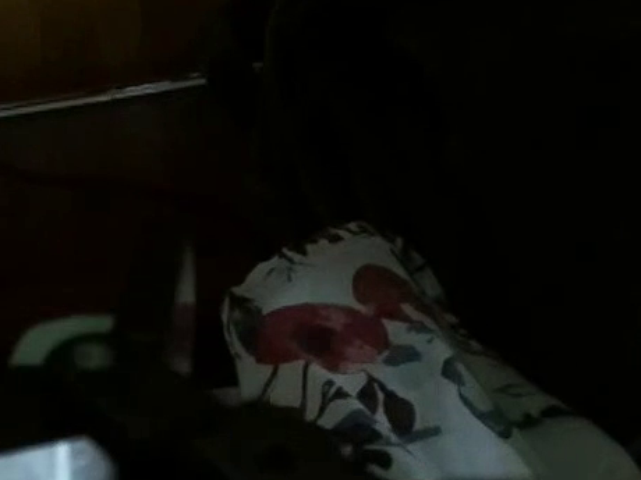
Q1. How far is the spot at pixel (89, 369) from where the picture was taken?
A1. 0.114 m

Q2. Estimate the true distance between the spot at pixel (96, 60) and the spot at pixel (67, 167).
A2. 0.122 m

Q3. Let me check the distance from the spot at pixel (84, 230) to the spot at pixel (89, 369).
A3. 0.939 m

Q4. Estimate the distance that separates the spot at pixel (109, 17) and the spot at pixel (32, 144).
A4. 0.156 m

Q5. What's the camera depth reading for the spot at pixel (84, 230)?
A5. 1.029 m

Q6. What distance is the spot at pixel (109, 17) from the camera at?
A6. 1.036 m

